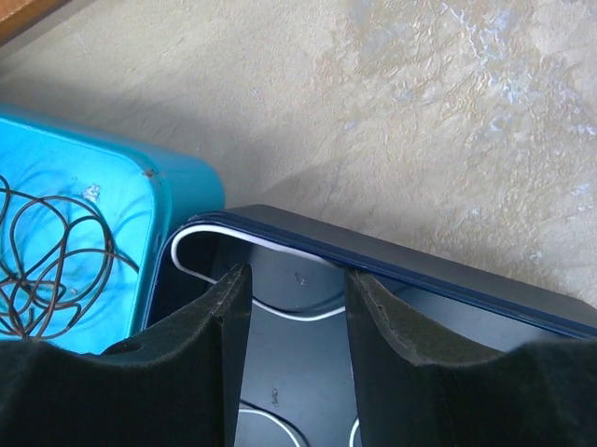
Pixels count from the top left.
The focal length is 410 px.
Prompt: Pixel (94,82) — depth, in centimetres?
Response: It's 21.3 centimetres away.

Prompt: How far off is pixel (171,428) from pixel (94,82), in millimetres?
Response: Around 204 millimetres, point to point.

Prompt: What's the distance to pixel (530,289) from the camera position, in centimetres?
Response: 16.7 centimetres or so.

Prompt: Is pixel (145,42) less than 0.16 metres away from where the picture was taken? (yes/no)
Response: No.

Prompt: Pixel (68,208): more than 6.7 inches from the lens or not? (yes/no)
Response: Yes.

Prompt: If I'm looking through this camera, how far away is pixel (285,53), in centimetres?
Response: It's about 19.0 centimetres away.

